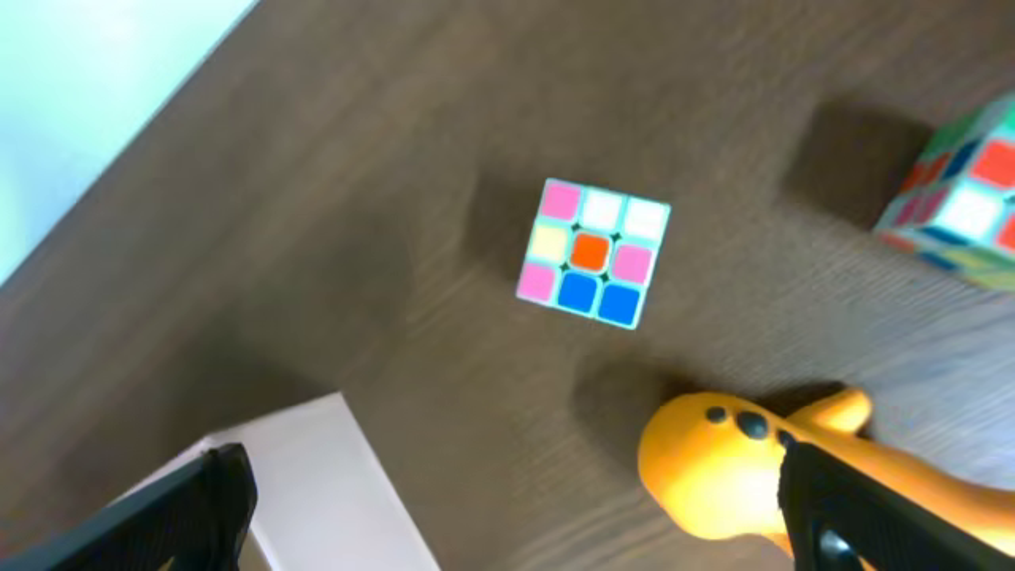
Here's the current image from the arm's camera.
(1) If I drag the multicoloured cube at (949, 214) straight away from the orange-and-blue toy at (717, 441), which way does it move in the image, left or right?
Solution: right
(2) Someone named the side of the multicoloured cube at (949, 214) that the orange-and-blue toy is on and got it right. Which side did they name, right or left?
Solution: left
